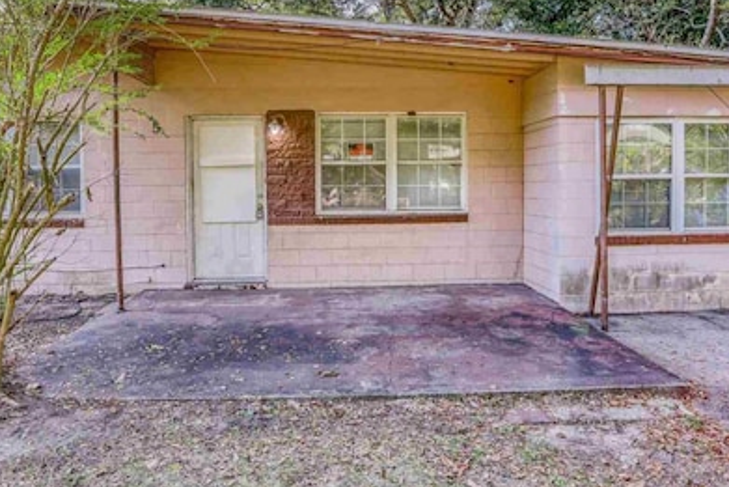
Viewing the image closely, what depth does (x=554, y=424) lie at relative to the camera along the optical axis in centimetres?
313

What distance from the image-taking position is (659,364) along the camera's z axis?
4.06 m

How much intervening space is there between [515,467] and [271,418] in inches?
51.3

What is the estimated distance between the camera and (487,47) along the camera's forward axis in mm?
5061

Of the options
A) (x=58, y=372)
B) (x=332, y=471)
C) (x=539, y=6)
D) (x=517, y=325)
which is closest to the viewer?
(x=332, y=471)

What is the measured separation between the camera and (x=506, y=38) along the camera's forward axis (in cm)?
493

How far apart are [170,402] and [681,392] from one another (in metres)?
3.08

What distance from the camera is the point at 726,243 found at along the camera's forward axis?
5707 mm

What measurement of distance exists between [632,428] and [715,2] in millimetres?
10713

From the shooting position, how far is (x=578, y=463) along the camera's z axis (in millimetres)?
2712

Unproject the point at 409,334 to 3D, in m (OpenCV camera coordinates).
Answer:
(0.36, 0.73, 4.64)

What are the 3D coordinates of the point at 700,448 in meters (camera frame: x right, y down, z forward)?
(1.63, 0.99, 2.86)

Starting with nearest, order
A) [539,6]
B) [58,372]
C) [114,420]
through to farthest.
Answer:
[114,420], [58,372], [539,6]

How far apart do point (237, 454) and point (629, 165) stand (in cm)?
469

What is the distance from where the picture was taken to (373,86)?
636 cm

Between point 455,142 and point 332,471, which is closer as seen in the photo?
point 332,471

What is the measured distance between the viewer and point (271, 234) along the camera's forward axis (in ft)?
21.3

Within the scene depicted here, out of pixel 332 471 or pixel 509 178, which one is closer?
pixel 332 471

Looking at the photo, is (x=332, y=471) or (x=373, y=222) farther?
(x=373, y=222)

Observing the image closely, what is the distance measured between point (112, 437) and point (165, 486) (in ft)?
2.04

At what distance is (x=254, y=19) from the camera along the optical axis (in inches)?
190

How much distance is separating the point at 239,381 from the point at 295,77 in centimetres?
386

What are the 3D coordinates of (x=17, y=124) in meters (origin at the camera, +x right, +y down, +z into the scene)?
(-1.92, -0.66, 2.99)
